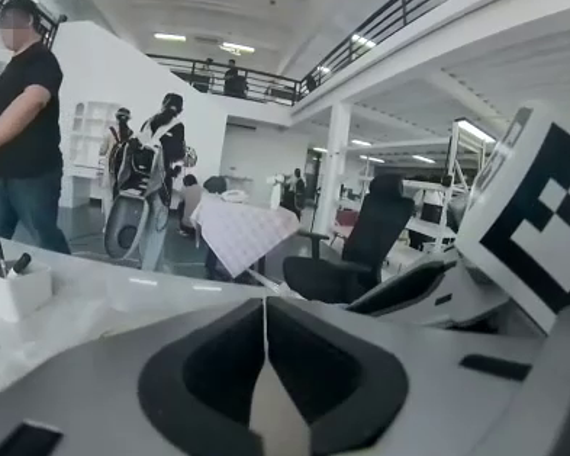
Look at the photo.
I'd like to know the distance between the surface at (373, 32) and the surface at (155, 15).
6.33 metres
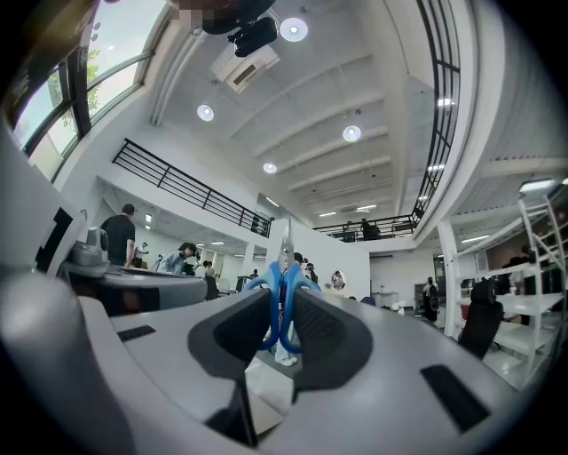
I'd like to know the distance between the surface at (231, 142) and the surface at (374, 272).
7.97 metres
